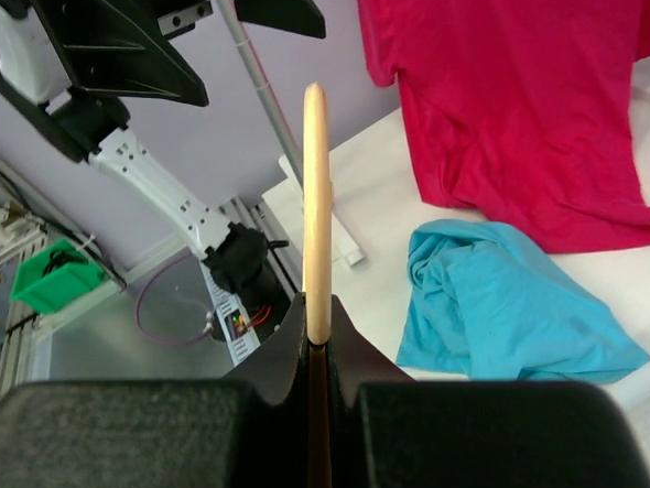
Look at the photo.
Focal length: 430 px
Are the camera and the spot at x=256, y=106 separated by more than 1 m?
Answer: no
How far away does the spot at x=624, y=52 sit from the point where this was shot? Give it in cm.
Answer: 58.1 cm
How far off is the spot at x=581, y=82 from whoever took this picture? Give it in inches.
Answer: 24.4 in
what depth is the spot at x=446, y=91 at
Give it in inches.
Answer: 28.1 in
